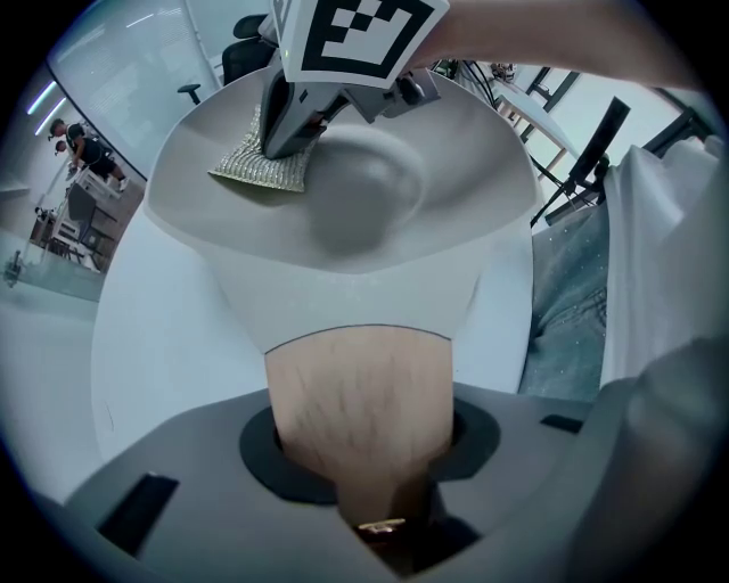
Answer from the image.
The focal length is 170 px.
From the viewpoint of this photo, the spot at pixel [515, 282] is 0.17 m away.
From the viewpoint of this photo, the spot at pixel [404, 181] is 0.16 m away.
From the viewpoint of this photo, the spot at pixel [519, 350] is 0.16 m away.
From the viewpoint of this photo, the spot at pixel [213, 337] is 0.13 m away.
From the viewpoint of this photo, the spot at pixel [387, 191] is 0.16 m away.
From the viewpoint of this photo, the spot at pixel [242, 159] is 0.11 m away.
